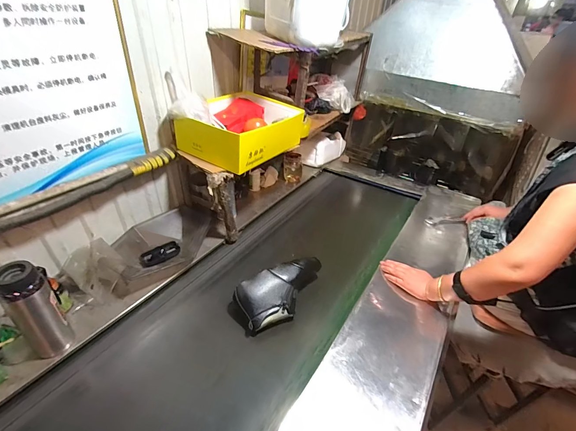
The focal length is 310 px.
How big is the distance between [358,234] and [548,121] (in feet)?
2.169

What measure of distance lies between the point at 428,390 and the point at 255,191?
1.042 meters

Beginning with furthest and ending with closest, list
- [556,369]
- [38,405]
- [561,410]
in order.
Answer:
[561,410] > [556,369] > [38,405]

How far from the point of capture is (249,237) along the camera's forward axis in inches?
46.44

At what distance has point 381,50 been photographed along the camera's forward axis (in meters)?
1.436

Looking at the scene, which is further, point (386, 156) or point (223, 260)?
point (386, 156)

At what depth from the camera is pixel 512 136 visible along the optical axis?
1.339 metres

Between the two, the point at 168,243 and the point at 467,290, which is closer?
the point at 467,290

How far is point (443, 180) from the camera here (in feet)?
5.555

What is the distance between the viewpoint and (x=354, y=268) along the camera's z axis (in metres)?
1.044

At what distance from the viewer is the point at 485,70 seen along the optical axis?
1274 millimetres

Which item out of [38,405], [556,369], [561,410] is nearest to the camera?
[38,405]

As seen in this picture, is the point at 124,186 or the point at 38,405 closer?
the point at 38,405

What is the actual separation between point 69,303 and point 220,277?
439mm

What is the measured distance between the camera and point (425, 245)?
1122 millimetres

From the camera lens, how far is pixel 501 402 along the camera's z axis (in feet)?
4.933

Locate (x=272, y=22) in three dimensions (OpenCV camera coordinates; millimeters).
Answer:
(-49, -626, 999)

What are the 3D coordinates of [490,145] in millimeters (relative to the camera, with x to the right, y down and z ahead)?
(936, -322, 1418)

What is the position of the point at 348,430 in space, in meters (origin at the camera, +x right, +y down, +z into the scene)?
(0.121, 0.427, 0.603)

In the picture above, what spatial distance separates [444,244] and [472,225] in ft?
0.465

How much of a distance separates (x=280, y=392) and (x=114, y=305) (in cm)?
54.3

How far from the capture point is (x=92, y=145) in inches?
34.64

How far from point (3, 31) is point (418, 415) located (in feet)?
3.640
